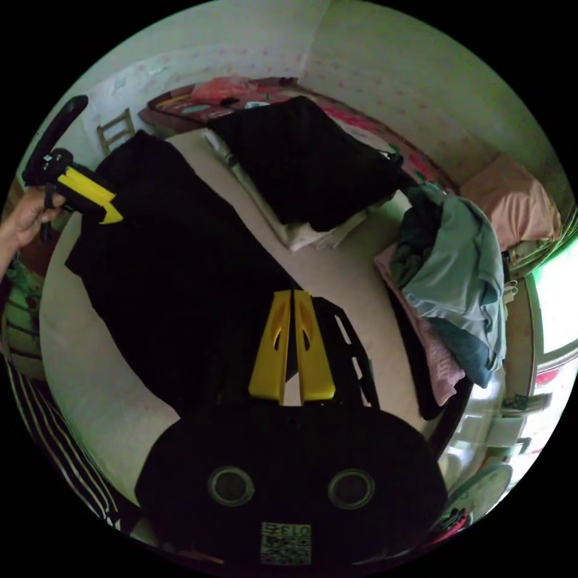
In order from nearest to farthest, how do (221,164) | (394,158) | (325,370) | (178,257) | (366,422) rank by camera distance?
1. (366,422)
2. (325,370)
3. (178,257)
4. (221,164)
5. (394,158)

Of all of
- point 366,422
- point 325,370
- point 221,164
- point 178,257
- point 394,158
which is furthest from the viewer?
point 394,158

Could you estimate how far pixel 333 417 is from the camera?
0.046 m

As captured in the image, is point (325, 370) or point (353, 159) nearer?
point (325, 370)

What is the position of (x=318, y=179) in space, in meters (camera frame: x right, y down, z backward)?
(0.041, -0.169, -0.216)

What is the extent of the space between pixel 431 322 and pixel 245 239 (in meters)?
0.311

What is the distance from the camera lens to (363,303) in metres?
0.257

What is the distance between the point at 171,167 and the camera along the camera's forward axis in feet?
0.768

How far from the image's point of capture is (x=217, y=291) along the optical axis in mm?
201

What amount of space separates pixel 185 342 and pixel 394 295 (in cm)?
32.6

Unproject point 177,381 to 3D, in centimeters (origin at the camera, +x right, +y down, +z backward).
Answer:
(-13.4, 10.3, -16.1)

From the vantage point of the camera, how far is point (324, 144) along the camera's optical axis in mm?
218

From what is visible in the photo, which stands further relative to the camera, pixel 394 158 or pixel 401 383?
pixel 394 158

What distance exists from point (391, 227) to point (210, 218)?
36.2cm

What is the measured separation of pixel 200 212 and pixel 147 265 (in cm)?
11.1

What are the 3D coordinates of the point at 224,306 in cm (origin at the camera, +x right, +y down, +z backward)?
(-8.0, 1.5, -19.8)

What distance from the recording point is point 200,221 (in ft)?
0.720

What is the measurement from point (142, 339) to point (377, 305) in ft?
1.133

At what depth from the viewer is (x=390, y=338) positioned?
0.819 feet

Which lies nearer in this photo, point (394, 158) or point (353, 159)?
point (353, 159)

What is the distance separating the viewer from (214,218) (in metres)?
0.227

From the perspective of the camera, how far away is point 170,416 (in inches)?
6.31

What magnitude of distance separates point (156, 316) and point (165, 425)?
0.507ft
